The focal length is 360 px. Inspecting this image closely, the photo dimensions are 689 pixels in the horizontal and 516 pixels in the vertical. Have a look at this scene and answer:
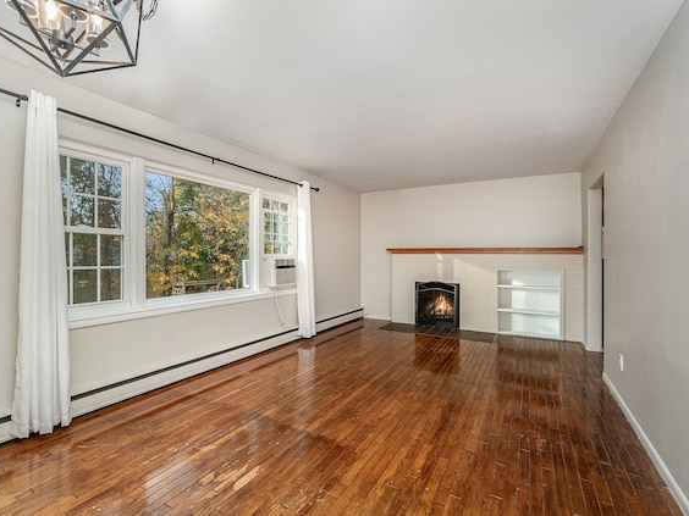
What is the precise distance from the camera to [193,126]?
386 centimetres

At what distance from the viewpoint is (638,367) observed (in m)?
2.72

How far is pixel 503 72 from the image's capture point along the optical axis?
8.96 ft

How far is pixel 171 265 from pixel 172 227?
1.35 ft

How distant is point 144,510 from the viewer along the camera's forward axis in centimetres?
183

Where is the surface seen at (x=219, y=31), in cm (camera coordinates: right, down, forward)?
(-77, -140, 217)

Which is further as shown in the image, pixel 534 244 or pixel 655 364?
pixel 534 244

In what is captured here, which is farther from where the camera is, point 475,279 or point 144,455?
point 475,279

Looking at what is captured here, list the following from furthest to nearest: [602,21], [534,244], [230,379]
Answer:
[534,244]
[230,379]
[602,21]

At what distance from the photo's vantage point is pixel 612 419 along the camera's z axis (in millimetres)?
2937

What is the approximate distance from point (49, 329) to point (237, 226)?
2.44 metres

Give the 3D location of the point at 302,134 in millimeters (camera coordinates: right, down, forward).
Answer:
(-490, -1421, 4088)

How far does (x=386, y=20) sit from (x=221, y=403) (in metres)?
3.22

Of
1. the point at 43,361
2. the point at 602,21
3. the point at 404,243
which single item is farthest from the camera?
the point at 404,243

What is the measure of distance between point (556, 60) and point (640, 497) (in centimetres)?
280

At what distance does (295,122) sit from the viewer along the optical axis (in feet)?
12.2

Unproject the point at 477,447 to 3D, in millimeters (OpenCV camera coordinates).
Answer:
(919, 1317, 2498)

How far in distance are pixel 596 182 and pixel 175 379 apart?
5437 mm

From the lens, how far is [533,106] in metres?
3.37

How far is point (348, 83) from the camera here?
2.86 metres

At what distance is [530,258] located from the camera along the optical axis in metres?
5.97

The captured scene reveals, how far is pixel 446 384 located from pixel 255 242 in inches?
118
